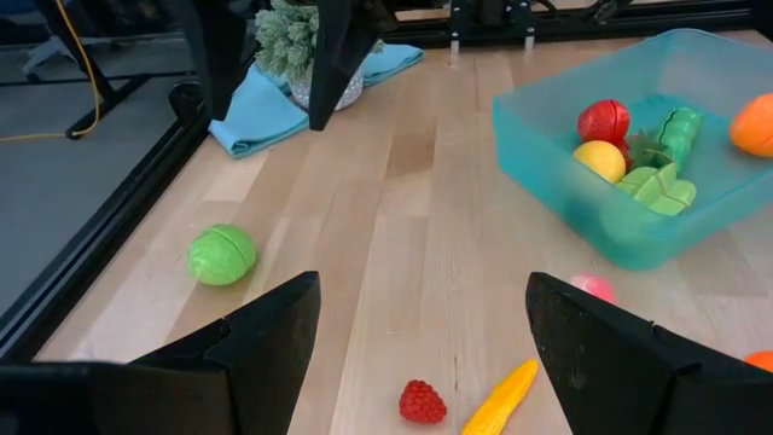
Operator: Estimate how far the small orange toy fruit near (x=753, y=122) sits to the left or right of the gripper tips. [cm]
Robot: 30 cm right.
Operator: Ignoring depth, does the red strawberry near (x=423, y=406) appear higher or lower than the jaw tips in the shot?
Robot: Lower.
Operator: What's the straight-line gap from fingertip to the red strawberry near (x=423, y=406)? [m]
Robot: 0.14 m.
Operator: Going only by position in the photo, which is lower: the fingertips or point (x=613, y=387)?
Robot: Point (x=613, y=387).
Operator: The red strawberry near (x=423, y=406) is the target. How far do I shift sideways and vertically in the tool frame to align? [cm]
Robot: 1 cm right and 12 cm down.
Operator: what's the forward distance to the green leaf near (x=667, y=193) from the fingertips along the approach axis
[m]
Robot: 0.18 m.
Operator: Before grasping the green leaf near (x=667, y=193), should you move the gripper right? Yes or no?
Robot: Yes.
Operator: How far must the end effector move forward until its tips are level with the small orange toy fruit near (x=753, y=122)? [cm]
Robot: 25 cm.
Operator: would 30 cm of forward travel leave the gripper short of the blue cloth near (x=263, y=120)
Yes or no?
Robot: Yes.
